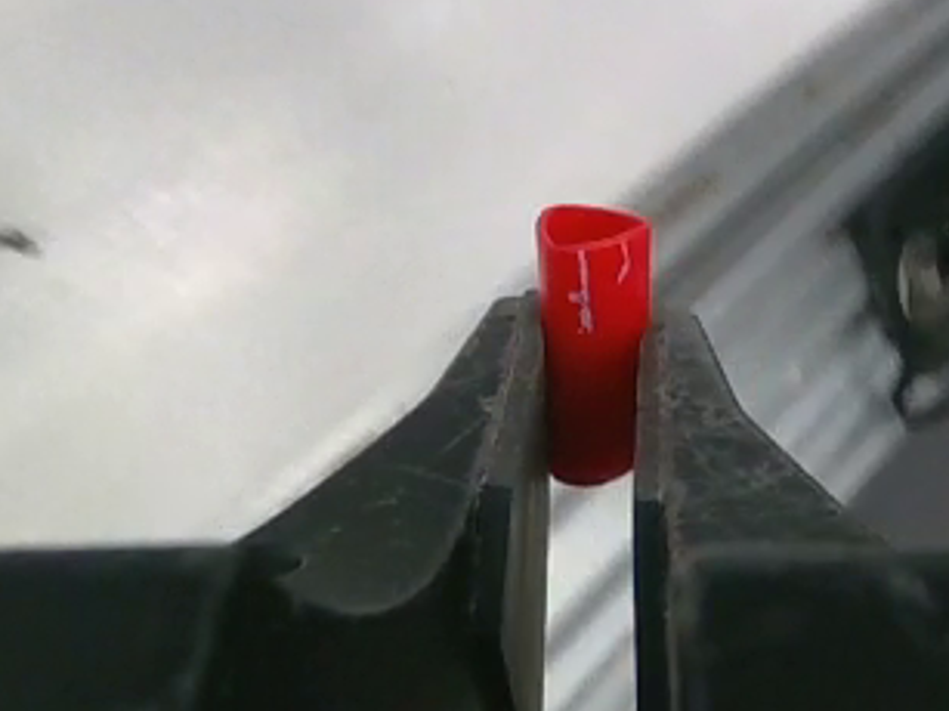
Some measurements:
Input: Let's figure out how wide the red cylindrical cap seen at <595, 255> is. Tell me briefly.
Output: Around 1.0 cm, I'd say.
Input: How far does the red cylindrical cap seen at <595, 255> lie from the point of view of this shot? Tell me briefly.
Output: 12.8 cm, roughly.
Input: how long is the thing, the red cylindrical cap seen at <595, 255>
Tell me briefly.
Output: Maybe 3.1 cm.
